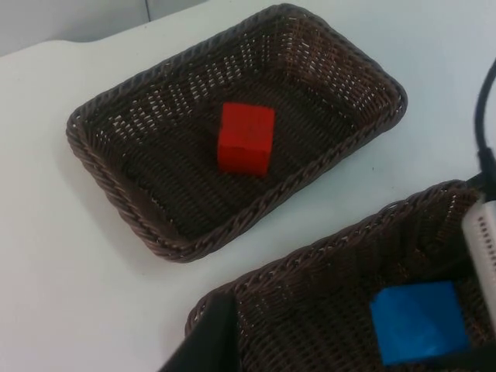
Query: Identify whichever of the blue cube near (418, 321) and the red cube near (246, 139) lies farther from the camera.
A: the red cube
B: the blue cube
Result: A
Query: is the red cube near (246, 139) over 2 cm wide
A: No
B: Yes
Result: B
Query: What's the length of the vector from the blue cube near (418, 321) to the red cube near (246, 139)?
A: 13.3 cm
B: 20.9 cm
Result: B
